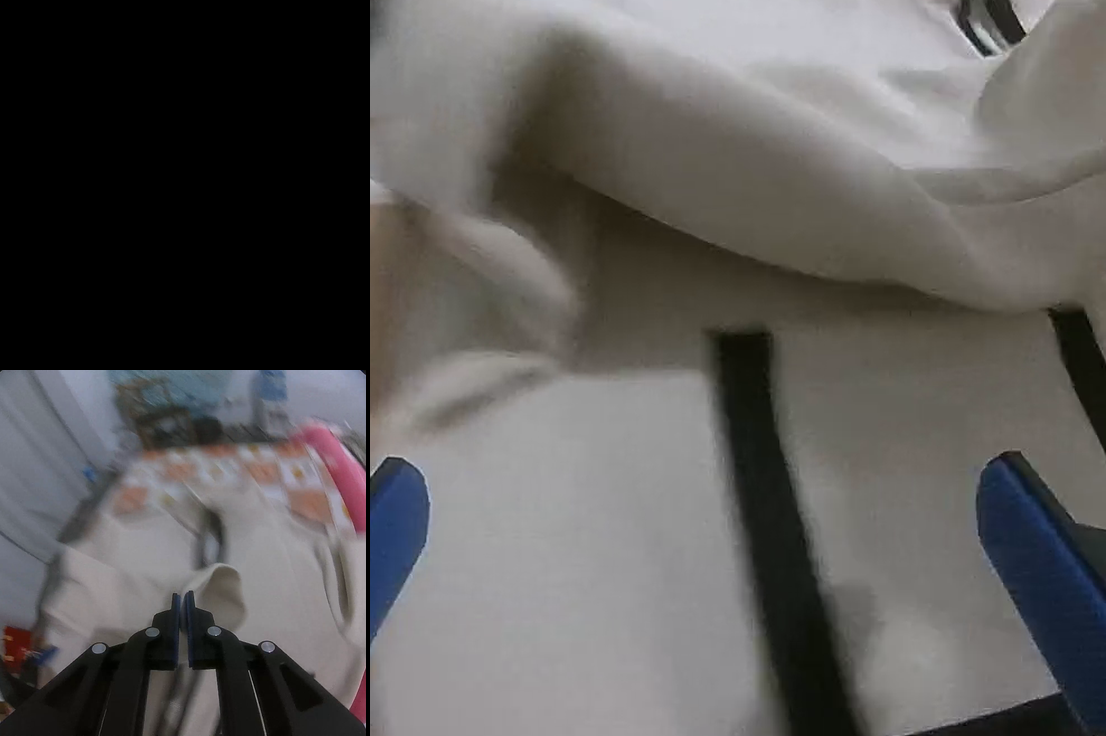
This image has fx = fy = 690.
Between the point at 700,381 and the point at 527,732, which is at greater depth?
The point at 700,381.
In this image, which is closer: the point at 828,473 or the cream jacket at 588,683?
The cream jacket at 588,683.
In this picture, how far from the camera is the point at 725,666?
134 mm.
What is the Euclidean distance between the cream jacket at 588,683 and the point at 725,666?
28 mm.
Depth of the point at 1035,457 from the viewer?
170 mm.
